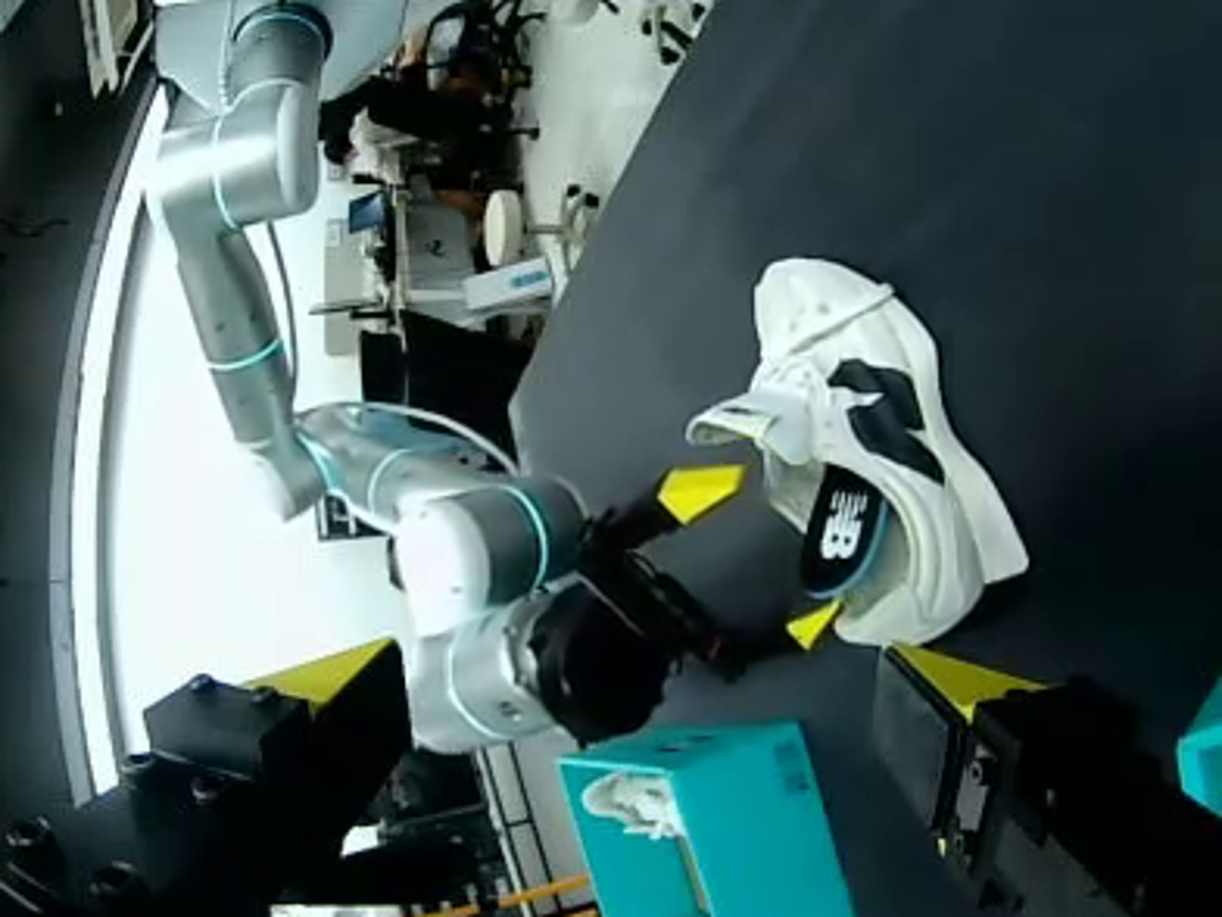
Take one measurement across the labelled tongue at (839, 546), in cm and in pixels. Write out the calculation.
Physical span ≈ 7.4 cm
Edge pixels: (822, 598), (862, 477)
Span in pixels = √((862 − 822)² + (598 − 477)²) = 127 px
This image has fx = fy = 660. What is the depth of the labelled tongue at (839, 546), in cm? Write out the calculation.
Distance = focal length × physical span ÷ span in pixels = 660 × 7.4 ÷ 127 = 38.5 cm
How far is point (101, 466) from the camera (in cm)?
271.5
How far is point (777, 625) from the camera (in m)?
0.577
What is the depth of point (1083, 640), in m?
0.304
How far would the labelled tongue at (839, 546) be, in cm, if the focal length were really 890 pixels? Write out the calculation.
Distance = focal length × physical span ÷ span in pixels = 890 × 7.4 ÷ 127 = 51.9 cm
